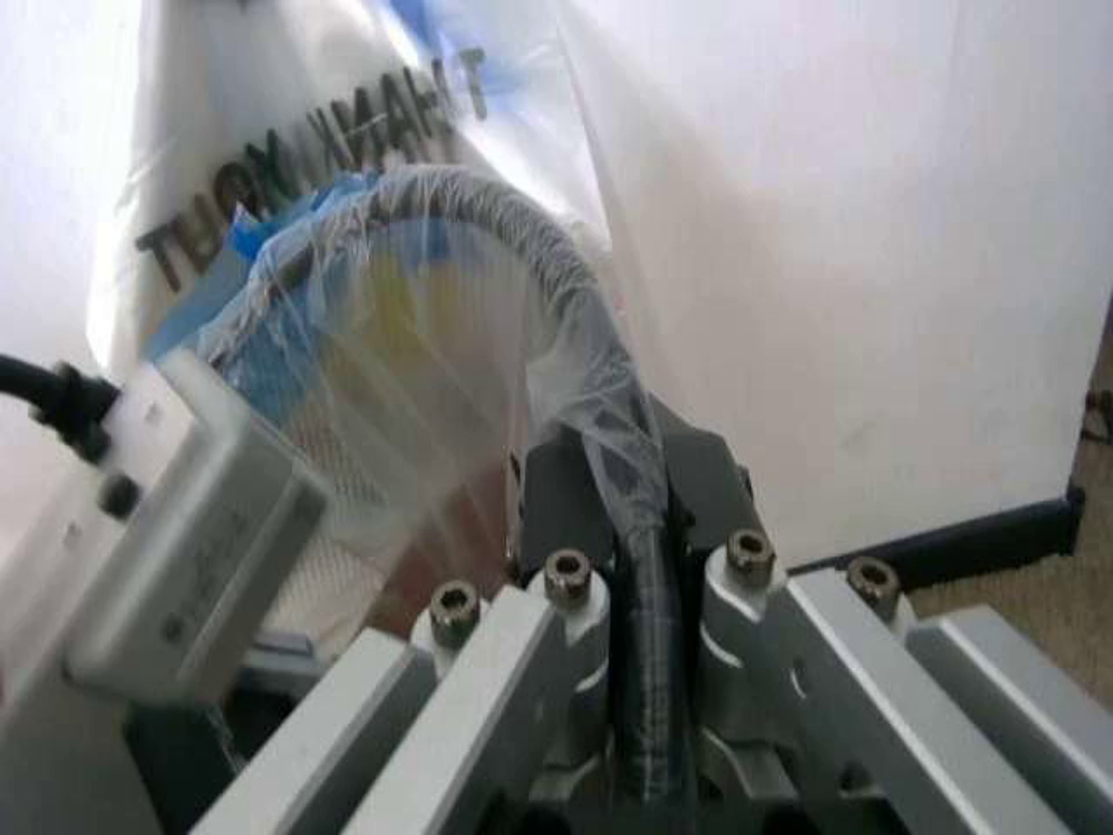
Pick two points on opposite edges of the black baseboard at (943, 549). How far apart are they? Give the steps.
True size ≈ 4.7 cm
Opposite edges: (937, 529), (952, 579)
Size in pixels = sqrt((952 - 937)^2 + (579 - 529)^2) = 52 px
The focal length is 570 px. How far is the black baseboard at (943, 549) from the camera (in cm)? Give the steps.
Depth = focal length * true size / size in pixels = 570 * 4.7 / 52 = 51.5 cm
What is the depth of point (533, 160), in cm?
30.3
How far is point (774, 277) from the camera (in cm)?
39.8
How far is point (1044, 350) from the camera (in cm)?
42.3
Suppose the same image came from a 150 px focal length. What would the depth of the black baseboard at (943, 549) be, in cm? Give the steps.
Depth = focal length * true size / size in pixels = 150 * 4.7 / 52 = 13.6 cm
